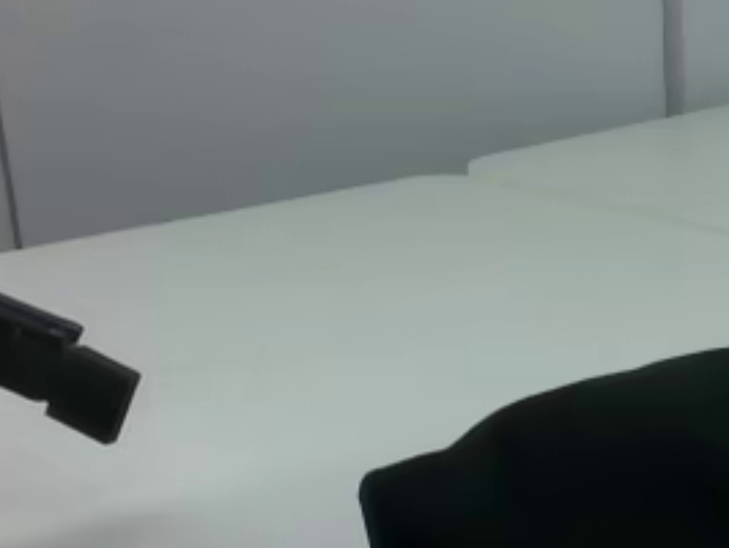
Please compare the point at (248, 56) and the point at (420, 297) and say which is nearer to the camera. The point at (420, 297).
Say how far the point at (431, 9) is from the point at (502, 130). 89 mm.
Which one is more distant from the lens: the point at (253, 291) or the point at (431, 9)? The point at (431, 9).
For this image, determine the depth of the point at (9, 201). 920 mm.
please estimate depth for the point at (223, 130) 942 mm.
Depth reading at the point at (502, 130)? 1008 mm.
